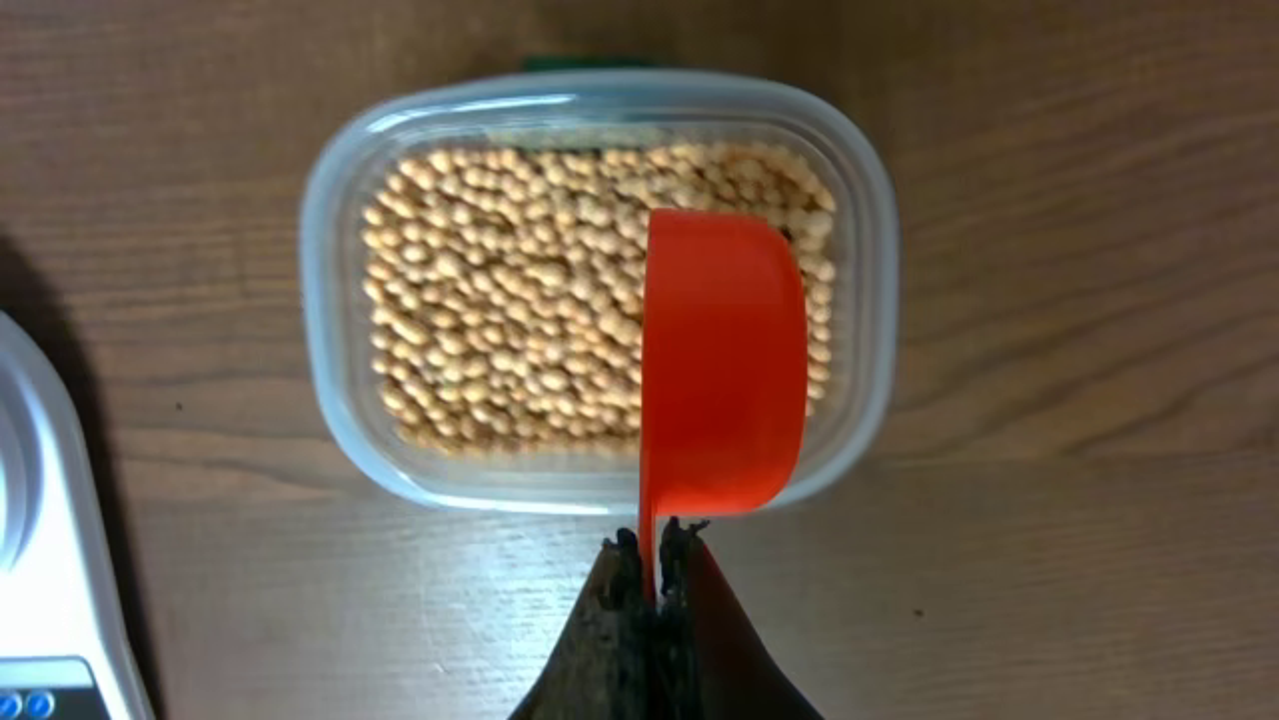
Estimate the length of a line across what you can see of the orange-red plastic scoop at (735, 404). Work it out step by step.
Real size ~ 2.5 cm
Opposite edges: (641, 403), (803, 405)
Apparent size = sqrt((803 - 641)**2 + (405 - 403)**2) = 162 px
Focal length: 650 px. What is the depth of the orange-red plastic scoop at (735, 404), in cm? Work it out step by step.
Distance = focal length * real size / apparent size = 650 * 2.5 / 162 = 10.0 cm
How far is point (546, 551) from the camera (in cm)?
26.7
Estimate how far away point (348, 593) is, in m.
0.274
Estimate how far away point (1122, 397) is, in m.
0.247
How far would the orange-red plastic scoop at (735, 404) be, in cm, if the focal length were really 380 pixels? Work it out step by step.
Distance = focal length * real size / apparent size = 380 * 2.5 / 162 = 5.9 cm
